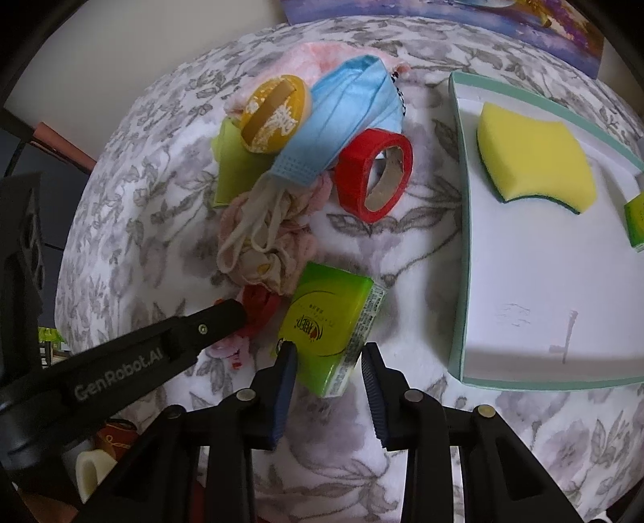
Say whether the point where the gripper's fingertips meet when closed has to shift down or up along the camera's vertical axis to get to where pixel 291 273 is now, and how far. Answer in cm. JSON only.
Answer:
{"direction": "up", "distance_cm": 4.2}

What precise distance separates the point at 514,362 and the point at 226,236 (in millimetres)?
193

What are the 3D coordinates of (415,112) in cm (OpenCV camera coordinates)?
(7.5, -14.3, 16.1)

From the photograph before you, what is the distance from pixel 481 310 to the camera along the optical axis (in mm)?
127

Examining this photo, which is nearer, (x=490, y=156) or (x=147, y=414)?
(x=490, y=156)

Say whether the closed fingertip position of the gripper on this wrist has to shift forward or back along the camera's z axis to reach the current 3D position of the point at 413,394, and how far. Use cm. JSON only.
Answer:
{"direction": "back", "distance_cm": 5.4}

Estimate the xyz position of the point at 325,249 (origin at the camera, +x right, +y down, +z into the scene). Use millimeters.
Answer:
(0, -22, 160)

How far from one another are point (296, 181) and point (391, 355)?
0.358 feet

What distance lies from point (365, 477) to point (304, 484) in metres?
0.045

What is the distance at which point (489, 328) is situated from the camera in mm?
124

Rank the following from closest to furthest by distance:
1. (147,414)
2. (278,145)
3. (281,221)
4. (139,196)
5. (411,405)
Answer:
(411,405), (278,145), (281,221), (147,414), (139,196)

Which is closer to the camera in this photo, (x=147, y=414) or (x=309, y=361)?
(x=309, y=361)

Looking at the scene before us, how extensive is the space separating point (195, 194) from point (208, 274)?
0.088 metres

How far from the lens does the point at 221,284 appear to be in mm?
177

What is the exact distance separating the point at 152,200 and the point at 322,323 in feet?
0.845

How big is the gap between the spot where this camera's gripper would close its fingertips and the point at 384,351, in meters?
0.035

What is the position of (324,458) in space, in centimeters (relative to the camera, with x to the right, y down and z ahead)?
(-0.1, 11.5, 13.4)

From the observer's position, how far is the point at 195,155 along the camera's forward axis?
8.59 inches

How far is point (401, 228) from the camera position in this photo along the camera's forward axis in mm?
150

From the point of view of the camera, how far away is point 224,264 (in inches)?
5.40

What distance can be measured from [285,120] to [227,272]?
91 mm

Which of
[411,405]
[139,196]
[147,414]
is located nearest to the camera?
[411,405]

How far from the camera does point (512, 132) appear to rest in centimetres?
10.6

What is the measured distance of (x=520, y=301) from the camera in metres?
0.120

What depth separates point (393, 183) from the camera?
0.482ft

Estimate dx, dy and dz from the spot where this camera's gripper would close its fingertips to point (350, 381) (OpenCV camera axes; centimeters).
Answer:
(1.3, 2.2, 1.2)

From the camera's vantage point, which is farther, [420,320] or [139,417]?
[139,417]
